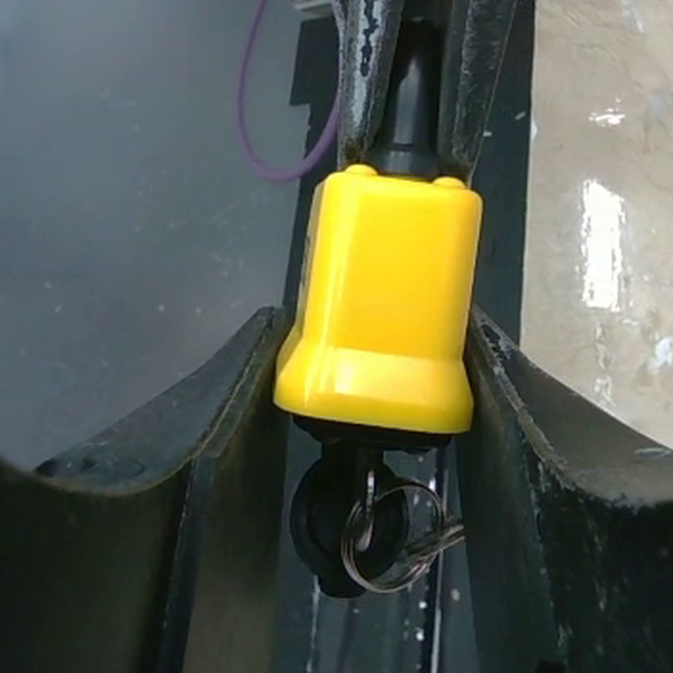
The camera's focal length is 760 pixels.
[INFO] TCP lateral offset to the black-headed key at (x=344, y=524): left by 0.4cm
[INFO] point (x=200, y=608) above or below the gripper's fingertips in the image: below
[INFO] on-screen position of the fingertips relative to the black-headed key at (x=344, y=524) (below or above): above
